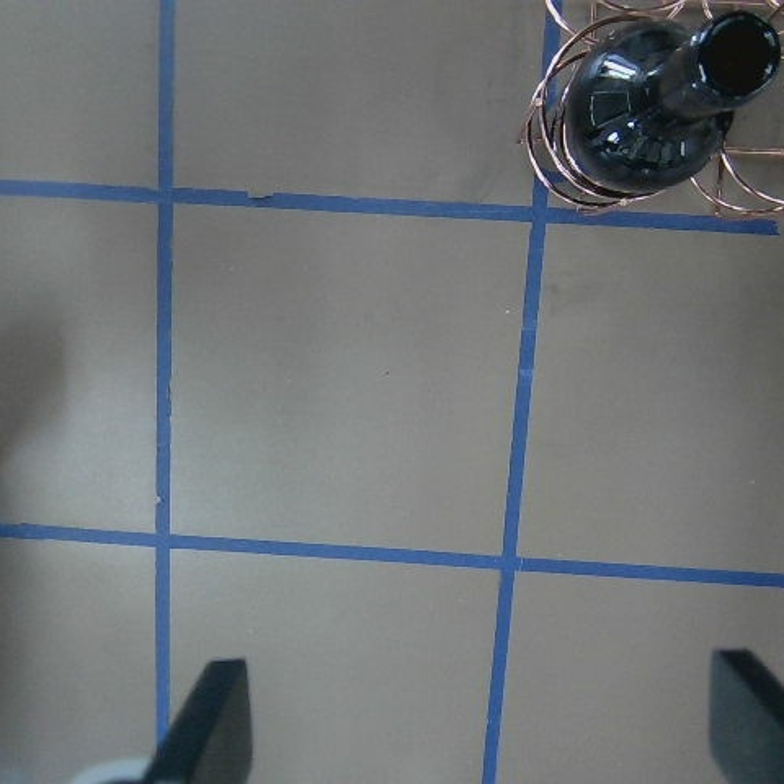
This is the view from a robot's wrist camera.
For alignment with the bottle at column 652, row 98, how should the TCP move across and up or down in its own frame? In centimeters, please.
Shift 7.6 centimeters right and 15.7 centimeters up.
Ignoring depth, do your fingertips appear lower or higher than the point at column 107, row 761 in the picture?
The fingertips are higher in the picture.
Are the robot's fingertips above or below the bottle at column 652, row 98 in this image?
The robot's fingertips appear below the bottle at column 652, row 98 in the image.
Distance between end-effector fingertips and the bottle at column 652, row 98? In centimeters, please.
Distance is 22.3 centimeters.
